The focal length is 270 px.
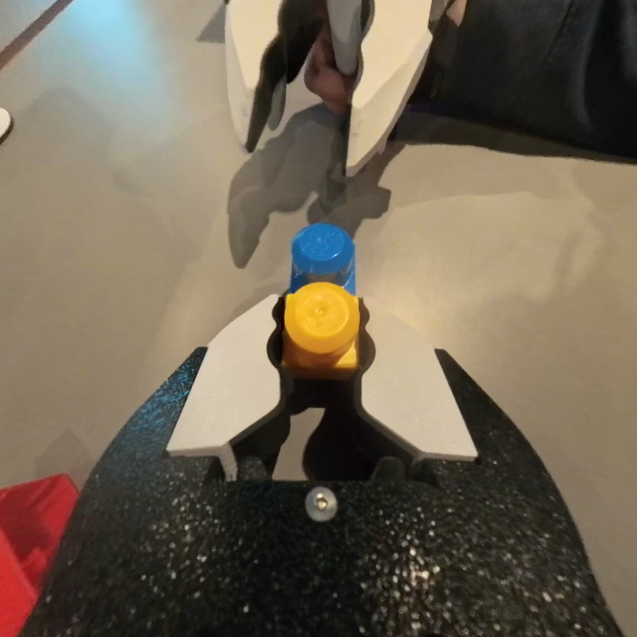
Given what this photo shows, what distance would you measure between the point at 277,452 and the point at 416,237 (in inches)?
6.19

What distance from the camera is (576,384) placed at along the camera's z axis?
144 millimetres

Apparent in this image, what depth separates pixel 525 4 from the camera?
16.5cm

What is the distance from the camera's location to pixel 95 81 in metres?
0.254

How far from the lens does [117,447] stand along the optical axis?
62mm

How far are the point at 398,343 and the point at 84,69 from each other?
0.396 m

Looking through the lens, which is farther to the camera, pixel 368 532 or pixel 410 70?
pixel 410 70

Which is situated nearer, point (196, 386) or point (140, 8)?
point (196, 386)

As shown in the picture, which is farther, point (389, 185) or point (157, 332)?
point (389, 185)

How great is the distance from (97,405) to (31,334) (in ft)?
0.217

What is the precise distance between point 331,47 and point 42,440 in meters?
0.279

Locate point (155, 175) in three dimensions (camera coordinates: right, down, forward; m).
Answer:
(-0.126, -0.111, 0.207)

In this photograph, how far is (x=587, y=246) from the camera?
176 mm

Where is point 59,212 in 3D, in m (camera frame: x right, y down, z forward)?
(-0.188, -0.077, 0.194)

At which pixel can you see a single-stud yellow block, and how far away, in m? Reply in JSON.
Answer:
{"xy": [320, 330], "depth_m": 0.090}

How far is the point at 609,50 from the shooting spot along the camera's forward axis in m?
0.169

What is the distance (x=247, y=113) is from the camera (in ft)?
0.363

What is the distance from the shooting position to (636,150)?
19.7 centimetres
